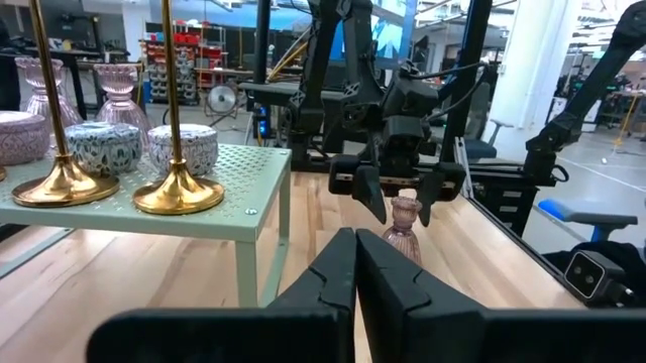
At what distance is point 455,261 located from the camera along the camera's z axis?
1.283 feet

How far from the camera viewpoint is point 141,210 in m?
0.21

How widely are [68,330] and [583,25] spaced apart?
12.894ft

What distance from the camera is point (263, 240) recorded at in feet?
1.37

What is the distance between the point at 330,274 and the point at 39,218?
23.3 cm

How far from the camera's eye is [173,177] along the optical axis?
230mm

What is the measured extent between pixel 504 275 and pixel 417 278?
0.36m

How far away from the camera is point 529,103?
9.780ft

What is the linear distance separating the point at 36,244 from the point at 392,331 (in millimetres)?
489

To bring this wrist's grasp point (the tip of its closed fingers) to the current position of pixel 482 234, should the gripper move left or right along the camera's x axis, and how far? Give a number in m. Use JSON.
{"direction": "right", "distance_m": 0.206}

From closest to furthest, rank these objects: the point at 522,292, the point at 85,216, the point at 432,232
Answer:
the point at 85,216
the point at 522,292
the point at 432,232

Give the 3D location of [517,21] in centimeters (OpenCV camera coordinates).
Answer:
(174.0, -149.1, 294.0)

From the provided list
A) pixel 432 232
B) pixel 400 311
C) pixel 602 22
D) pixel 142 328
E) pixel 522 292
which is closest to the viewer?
pixel 142 328

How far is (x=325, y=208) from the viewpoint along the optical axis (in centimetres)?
51.5

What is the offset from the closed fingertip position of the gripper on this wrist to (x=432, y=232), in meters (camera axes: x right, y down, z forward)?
(0.136, 0.045, 0.338)

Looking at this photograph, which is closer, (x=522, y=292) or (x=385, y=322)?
(x=385, y=322)

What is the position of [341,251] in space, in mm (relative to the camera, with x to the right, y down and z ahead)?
(4, 17, 86)

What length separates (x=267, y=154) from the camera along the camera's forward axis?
0.33 metres

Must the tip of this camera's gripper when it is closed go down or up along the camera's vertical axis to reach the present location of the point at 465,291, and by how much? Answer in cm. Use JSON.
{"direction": "down", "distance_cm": 9.4}

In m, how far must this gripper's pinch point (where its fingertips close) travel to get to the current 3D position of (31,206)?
0.23

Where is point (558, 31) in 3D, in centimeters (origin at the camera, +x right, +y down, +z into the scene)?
(196.1, -129.7, 272.3)

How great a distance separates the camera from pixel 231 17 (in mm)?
3047

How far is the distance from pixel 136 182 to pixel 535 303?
0.39 meters

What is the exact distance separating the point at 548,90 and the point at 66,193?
3.57 meters

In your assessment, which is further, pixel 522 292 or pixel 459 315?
pixel 522 292

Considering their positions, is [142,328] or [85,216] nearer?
[142,328]

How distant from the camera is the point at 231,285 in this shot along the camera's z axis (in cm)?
34.1
